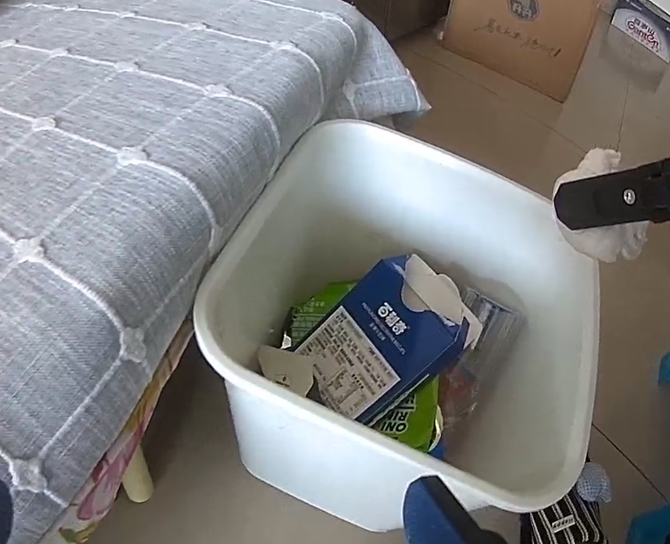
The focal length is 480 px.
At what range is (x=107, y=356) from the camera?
17.2 cm

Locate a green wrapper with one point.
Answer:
(317,309)

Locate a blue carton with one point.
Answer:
(384, 333)

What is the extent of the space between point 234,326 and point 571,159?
0.845m

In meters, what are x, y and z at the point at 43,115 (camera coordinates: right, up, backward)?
(-0.163, 0.100, -0.235)

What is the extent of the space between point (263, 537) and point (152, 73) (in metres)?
0.391

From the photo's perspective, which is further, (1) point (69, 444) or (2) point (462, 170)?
(2) point (462, 170)

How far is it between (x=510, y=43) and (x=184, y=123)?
3.263ft

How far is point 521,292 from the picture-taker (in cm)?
37.8

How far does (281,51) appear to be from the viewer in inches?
11.47

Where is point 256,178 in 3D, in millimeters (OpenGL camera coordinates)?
(-40, 51, -253)

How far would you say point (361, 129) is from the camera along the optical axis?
1.119ft

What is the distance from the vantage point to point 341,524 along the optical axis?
1.342 ft

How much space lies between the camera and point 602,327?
2.050 ft

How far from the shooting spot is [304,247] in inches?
15.17

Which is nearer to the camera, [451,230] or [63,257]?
[63,257]

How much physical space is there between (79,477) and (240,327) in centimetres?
14.4

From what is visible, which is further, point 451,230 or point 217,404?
point 217,404

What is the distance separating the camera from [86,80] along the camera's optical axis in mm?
261
